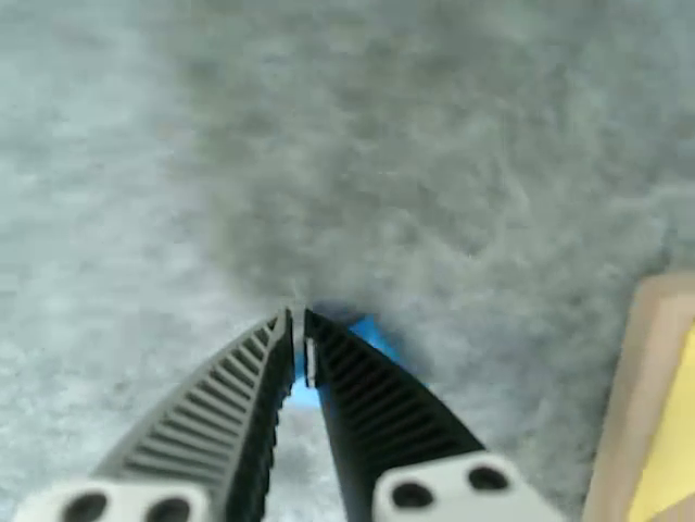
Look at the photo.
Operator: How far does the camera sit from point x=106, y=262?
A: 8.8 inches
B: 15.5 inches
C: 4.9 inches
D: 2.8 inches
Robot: C
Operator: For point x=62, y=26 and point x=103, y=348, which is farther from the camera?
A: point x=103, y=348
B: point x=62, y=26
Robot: A
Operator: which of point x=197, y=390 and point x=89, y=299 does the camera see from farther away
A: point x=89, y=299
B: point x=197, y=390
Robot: A
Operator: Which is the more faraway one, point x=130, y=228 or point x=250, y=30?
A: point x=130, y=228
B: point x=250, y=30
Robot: A
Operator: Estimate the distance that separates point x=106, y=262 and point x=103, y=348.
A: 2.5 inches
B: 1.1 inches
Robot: B
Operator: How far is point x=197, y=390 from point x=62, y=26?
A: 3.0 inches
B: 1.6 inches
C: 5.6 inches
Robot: A
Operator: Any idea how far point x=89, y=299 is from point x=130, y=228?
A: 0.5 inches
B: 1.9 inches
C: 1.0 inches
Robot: C
